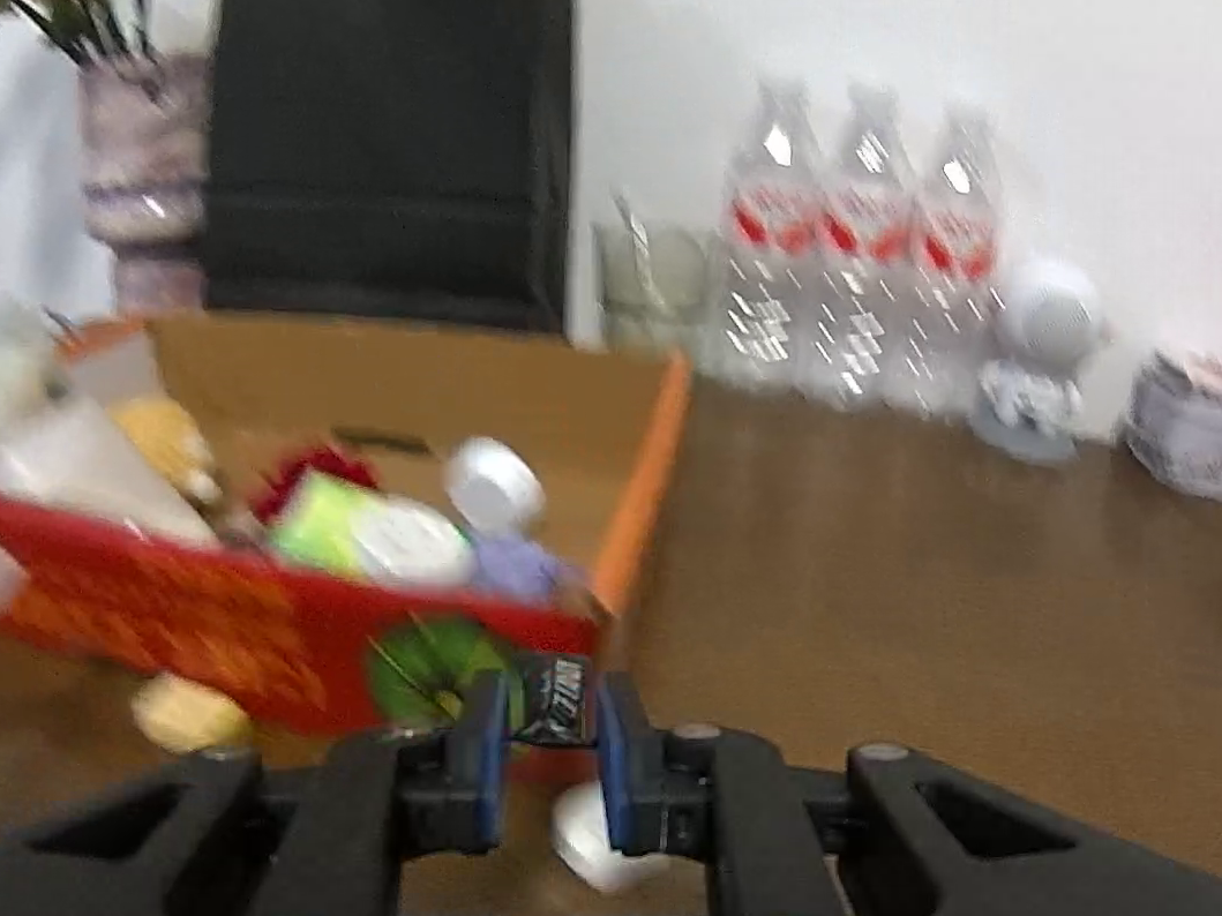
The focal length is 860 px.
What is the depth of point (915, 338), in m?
0.552
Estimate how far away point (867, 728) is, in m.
0.282
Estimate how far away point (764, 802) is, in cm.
8.0
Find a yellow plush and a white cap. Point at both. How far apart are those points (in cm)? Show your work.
Yellow plush: pixel (159, 423), depth ≈ 37.8 cm
White cap: pixel (500, 496), depth ≈ 37.5 cm
Offset across the image ≈ 16.8 cm
Depth offset = 37.8 - 37.5 = 0.3 cm
Total distance = √(offset across the image² + depth offset²) = √(16.8² + 0.3²) = 16.8 cm
